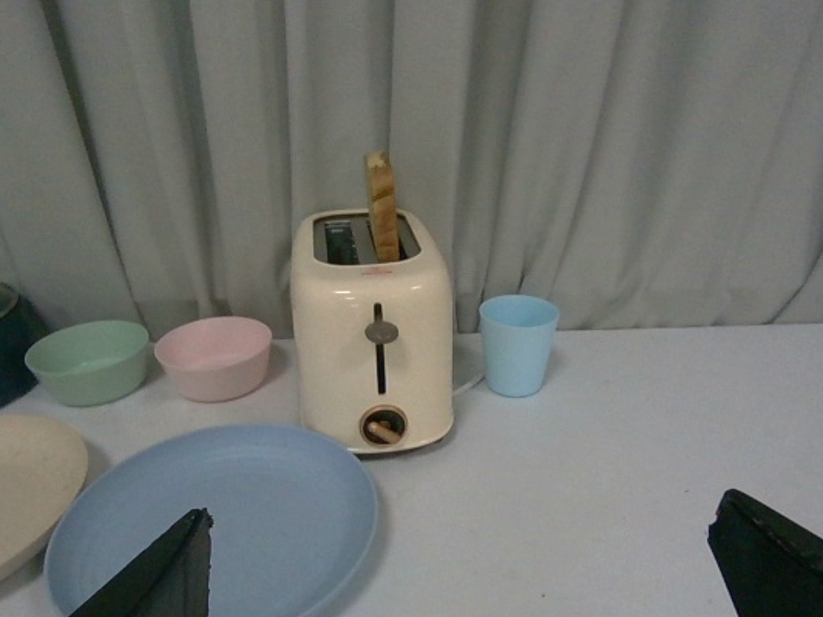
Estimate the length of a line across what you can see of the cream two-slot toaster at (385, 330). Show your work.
Physical size: about 12.6 cm
Endpoints: (294, 332), (452, 330)
Apparent size = sqrt((452 - 294)^2 + (332 - 330)^2) = 158 px
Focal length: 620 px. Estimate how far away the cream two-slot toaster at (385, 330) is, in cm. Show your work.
Depth = focal length * physical size / apparent size = 620 * 12.6 / 158 = 49.4 cm
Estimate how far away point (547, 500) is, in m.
0.487
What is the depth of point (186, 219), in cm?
62.3
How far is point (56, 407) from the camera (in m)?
0.614
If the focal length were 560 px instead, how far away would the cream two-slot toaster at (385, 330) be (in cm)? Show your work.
Depth = focal length * physical size / apparent size = 560 * 12.6 / 158 = 44.7 cm
